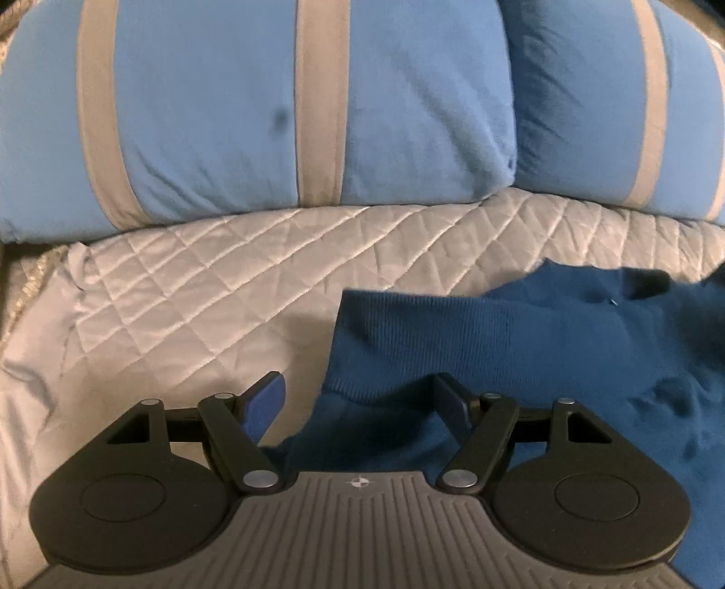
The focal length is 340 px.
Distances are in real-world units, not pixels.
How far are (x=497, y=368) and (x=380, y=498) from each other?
11.5 centimetres

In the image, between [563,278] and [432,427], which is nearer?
[432,427]

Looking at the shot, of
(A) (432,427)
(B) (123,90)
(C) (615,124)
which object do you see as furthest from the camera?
(C) (615,124)

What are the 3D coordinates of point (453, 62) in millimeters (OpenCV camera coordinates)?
(79, -205, 224)

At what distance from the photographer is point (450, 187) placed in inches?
11.73

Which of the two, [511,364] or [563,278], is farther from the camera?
[563,278]

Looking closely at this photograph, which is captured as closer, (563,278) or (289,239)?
(563,278)

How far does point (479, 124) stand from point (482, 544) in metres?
0.303

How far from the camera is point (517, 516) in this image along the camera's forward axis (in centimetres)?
4.5

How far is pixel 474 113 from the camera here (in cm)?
24.8

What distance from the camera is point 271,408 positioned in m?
0.122

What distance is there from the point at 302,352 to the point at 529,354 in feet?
0.457

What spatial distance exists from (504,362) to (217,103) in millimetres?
273

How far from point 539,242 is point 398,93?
0.595 ft

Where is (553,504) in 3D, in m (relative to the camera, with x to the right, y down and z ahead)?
(0.036, 0.038, 0.046)

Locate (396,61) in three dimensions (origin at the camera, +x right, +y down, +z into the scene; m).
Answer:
(0.028, -0.195, 0.219)

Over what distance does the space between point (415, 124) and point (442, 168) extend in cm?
4.9

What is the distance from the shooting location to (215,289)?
25.2 cm

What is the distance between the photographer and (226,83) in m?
0.208

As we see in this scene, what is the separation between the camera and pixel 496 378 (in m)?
0.149

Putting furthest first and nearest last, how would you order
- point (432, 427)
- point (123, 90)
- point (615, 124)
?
point (615, 124)
point (123, 90)
point (432, 427)

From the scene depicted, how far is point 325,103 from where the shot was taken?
0.233 metres

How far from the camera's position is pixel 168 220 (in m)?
0.291
